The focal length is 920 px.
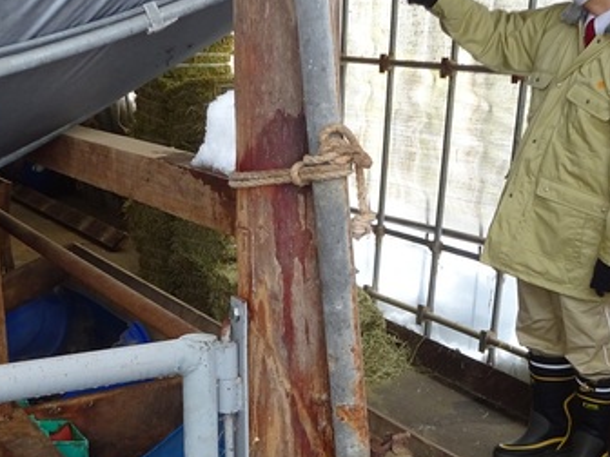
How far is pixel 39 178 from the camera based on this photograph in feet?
31.1

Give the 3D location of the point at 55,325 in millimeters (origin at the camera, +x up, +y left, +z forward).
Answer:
(-461, 1177, 4385)

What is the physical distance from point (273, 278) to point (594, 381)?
2419 mm

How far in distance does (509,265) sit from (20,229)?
2015 mm

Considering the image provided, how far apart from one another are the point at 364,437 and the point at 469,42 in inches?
94.5

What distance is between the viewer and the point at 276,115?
132cm

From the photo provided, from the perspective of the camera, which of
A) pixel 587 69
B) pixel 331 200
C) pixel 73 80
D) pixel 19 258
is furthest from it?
pixel 19 258

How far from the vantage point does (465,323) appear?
15.2ft

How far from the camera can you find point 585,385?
3.46m

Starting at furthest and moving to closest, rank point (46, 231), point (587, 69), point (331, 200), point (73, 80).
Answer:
point (46, 231) > point (587, 69) > point (73, 80) > point (331, 200)

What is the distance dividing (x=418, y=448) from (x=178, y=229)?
3459 millimetres

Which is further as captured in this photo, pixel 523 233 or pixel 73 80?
pixel 523 233

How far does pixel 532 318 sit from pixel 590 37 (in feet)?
3.55

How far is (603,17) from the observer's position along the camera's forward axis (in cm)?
312

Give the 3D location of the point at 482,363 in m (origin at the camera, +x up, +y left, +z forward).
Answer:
(-0.66, -0.86, 4.41)

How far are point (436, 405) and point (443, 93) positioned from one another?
1513mm

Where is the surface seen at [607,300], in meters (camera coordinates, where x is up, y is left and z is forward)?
(-0.26, -1.11, 3.31)

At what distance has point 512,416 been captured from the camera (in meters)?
4.18

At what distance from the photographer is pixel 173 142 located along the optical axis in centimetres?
582

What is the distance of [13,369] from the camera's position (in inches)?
49.6

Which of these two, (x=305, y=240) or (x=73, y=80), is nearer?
(x=305, y=240)

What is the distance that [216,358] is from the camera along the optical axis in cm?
140

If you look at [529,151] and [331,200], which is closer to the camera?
[331,200]
